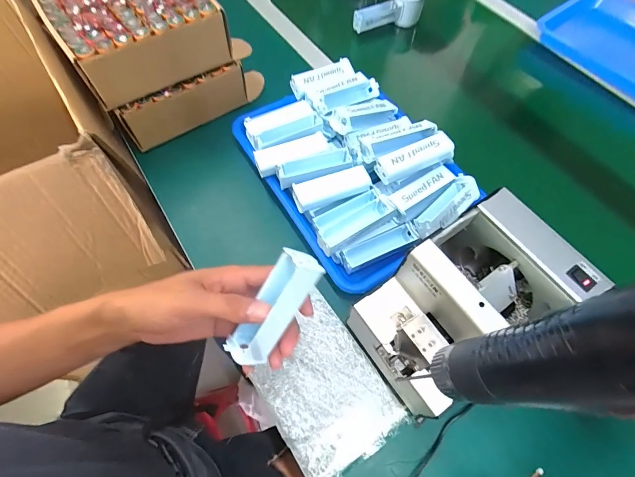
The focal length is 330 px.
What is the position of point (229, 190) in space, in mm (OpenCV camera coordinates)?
(-153, -83, 577)

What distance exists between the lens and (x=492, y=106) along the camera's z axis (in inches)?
52.72

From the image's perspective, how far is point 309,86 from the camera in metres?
0.54

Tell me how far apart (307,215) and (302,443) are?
0.26 meters

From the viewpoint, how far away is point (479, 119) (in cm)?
145.6

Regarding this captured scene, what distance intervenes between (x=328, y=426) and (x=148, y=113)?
0.47m

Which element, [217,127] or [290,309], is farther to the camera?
[217,127]

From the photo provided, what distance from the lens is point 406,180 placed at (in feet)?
1.47

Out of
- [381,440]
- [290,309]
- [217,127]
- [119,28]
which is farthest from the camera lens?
[217,127]

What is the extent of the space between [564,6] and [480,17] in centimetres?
39.5

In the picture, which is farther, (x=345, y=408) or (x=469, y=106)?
(x=469, y=106)

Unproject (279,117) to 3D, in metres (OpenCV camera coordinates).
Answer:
(-0.058, -0.184, 0.508)

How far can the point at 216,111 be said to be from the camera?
54.4 centimetres

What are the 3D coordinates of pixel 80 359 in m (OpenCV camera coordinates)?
(-0.222, 0.113, 0.314)

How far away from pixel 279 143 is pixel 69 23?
29.2 centimetres

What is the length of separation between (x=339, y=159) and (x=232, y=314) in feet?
0.90

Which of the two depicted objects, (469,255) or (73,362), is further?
(469,255)

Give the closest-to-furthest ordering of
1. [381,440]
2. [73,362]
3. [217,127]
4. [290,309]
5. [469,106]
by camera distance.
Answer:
[290,309]
[73,362]
[381,440]
[217,127]
[469,106]

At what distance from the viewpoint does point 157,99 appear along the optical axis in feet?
1.55

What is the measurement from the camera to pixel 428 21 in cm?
119.9

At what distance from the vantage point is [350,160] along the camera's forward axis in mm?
457

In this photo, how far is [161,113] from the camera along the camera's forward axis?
48.7cm

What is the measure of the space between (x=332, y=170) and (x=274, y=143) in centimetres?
9.2
